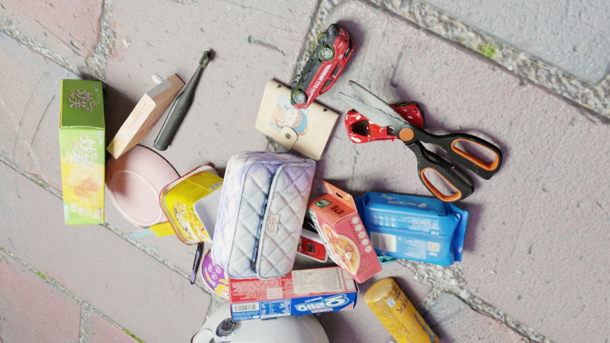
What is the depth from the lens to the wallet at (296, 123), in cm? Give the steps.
Edge pixels: (260, 103), (329, 138)
Actual span across the line of sight ≈ 11.4 cm
Apparent span = sqrt((329 - 260)^2 + (138 - 103)^2) = 77 px
Focal length ≈ 510 px
Distance = focal length * actual span / apparent span = 510 * 11.4 / 77 = 75.5 cm
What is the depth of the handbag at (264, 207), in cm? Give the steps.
Edge pixels: (273, 152), (247, 278)
Actual span across the line of sight ≈ 19.3 cm
Apparent span = sqrt((273 - 247)^2 + (278 - 152)^2) = 129 px
Distance = focal length * actual span / apparent span = 510 * 19.3 / 129 = 76.3 cm
